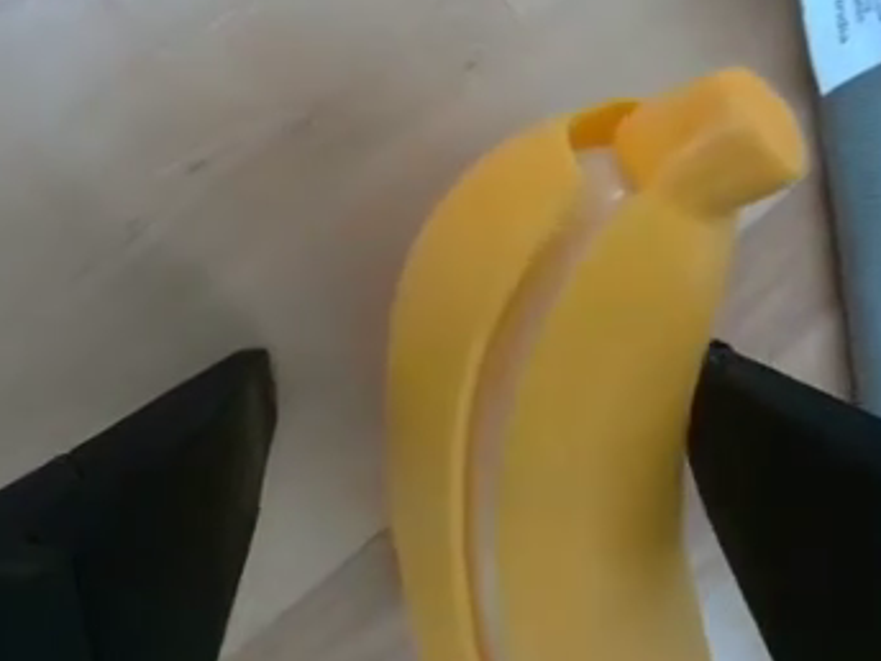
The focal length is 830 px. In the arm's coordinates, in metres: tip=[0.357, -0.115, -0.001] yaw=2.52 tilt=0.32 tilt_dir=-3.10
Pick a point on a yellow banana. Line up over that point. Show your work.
Yellow banana: at (569, 398)
Where the gripper would land: (466, 383)
Gap right in the image ≈ 0.001 m
Gap up in the image ≈ 0.007 m
Image right, in the arm's axes = (cos(yaw), sin(yaw)) = (cos(2.52), sin(2.52)) = (-0.813, 0.582)
Image up, in the arm's axes = (-sin(yaw), cos(yaw)) = (-0.582, -0.813)
Move = gap right * image right + gap up * image up = 0.001 * (-0.813, 0.582) + 0.007 * (-0.582, -0.813) = (-0.005, -0.005) m
New position = tip + move = (0.357, -0.115) + (-0.005, -0.005) = (0.352, -0.120) m
Distance to move = sqrt((-0.005)^2 + (-0.005)^2) = 0.007 m
Lined up before moving (within 0.02 m)? 0.007 < 0.02, so yes
